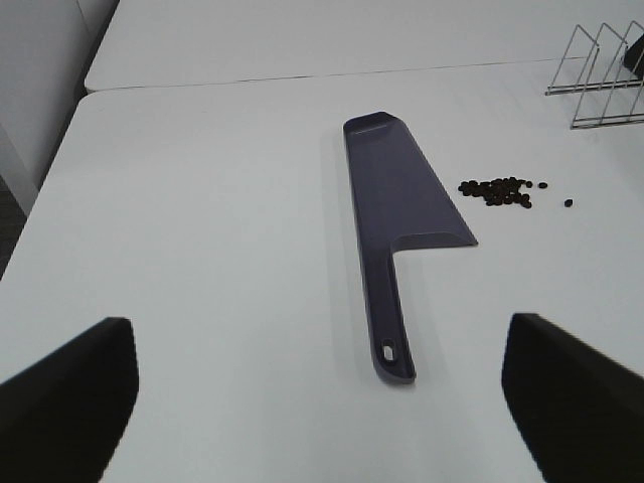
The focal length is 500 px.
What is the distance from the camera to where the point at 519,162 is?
570mm

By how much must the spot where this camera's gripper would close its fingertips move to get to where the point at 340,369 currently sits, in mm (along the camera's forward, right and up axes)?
(277, 16, -88)

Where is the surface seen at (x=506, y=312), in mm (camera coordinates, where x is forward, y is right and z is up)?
(432, 161, -80)

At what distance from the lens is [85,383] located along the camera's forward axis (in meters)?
0.095

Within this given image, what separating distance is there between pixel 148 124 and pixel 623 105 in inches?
23.77

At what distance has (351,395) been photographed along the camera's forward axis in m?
0.382

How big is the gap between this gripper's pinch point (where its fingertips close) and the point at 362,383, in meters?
0.286

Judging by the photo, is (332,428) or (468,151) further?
(468,151)

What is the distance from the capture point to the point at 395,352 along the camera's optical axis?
39.5cm

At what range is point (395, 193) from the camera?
0.533m

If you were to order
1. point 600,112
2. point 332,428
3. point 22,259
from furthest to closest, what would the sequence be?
1. point 600,112
2. point 22,259
3. point 332,428

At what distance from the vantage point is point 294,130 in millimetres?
612

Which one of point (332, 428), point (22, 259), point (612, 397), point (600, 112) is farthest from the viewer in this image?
point (600, 112)

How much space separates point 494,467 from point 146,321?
0.294m

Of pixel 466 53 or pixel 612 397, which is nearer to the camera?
pixel 612 397

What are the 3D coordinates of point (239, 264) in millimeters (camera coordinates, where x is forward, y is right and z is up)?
(473, -76, -42)

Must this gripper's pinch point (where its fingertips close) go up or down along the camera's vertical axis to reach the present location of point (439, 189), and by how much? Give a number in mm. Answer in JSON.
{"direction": "up", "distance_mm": 64}

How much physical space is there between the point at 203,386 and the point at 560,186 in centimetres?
41.8

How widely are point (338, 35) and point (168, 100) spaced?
0.285 metres

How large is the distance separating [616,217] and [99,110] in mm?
614

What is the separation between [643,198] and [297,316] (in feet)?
1.273

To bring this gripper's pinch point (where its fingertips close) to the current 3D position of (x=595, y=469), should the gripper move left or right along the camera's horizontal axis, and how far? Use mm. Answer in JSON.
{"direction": "right", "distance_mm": 48}

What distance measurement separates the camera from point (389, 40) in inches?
29.85

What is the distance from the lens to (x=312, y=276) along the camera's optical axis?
46.2 centimetres

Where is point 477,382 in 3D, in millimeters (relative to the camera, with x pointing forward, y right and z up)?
(387, 122, -126)

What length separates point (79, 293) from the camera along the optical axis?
1.479 feet
